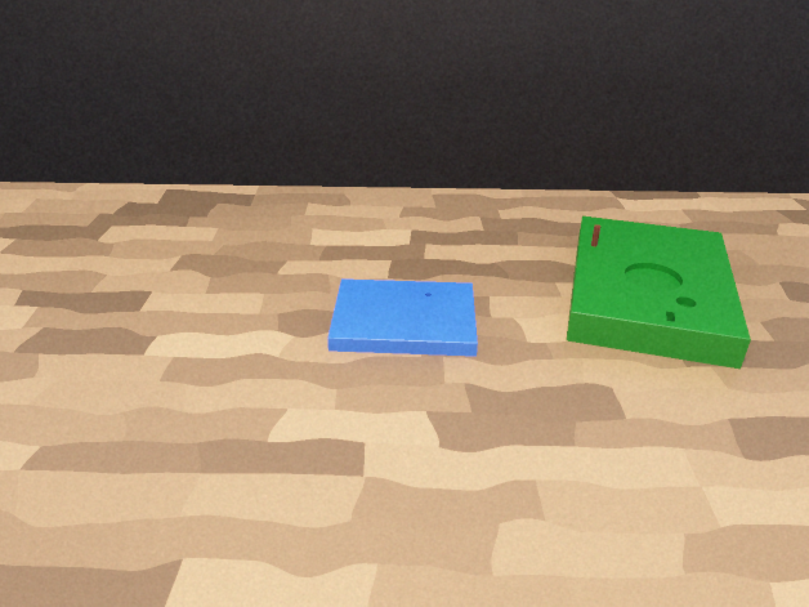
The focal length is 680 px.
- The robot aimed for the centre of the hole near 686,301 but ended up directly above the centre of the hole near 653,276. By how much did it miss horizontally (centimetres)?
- 3.3 cm.
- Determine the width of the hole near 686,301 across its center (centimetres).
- 1.2 cm.
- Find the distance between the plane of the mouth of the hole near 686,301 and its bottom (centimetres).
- 0.6 cm.
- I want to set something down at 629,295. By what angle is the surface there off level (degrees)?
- 0°.
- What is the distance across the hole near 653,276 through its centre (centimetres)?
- 3.7 cm.
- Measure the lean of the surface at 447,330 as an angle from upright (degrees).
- 90°.
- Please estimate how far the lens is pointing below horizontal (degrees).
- 33°.
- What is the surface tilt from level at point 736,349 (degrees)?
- 90°.
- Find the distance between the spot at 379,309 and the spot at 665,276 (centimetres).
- 19.8 cm.
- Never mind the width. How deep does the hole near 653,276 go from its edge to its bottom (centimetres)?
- 0.5 cm.
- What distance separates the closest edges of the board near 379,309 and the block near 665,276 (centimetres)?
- 5.7 cm.
